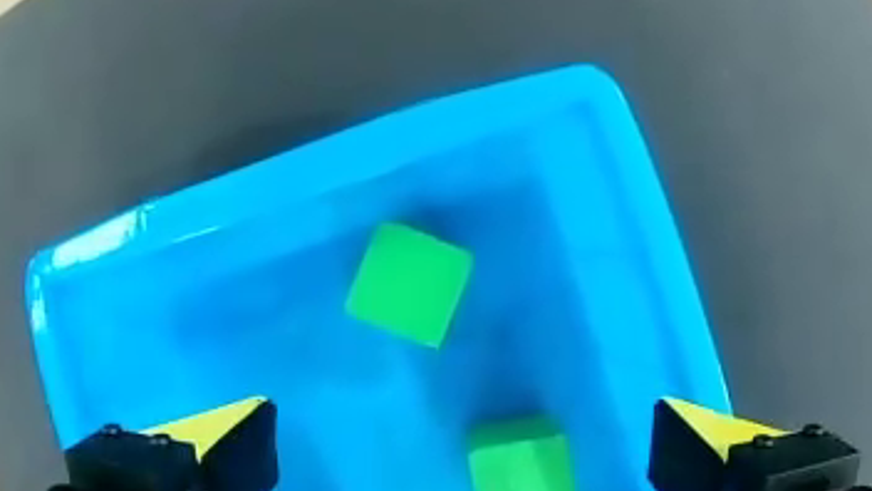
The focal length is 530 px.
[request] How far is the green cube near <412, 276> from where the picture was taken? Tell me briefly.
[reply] Roughly 14.7 centimetres from the viewpoint.
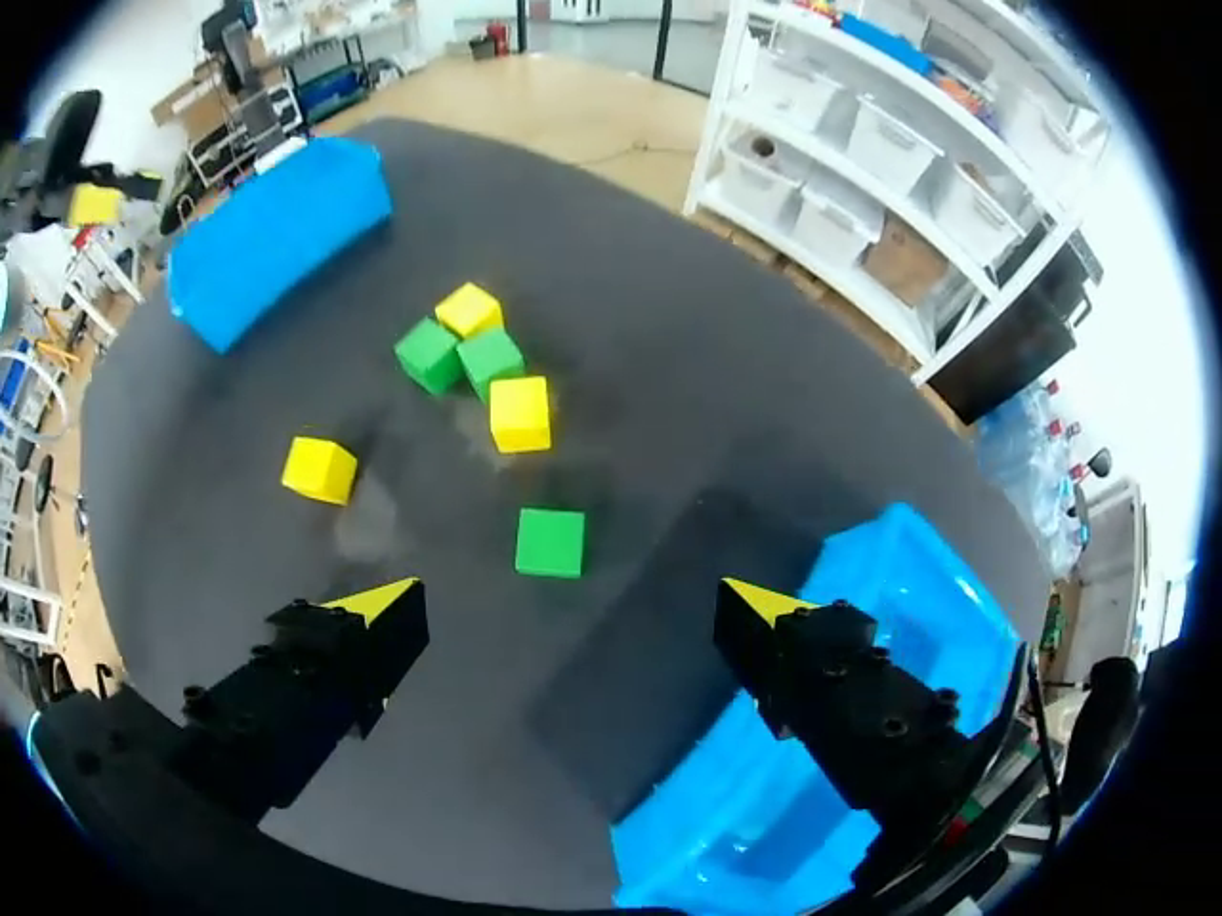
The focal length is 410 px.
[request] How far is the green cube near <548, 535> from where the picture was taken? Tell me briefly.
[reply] Roughly 18.1 centimetres from the viewpoint.
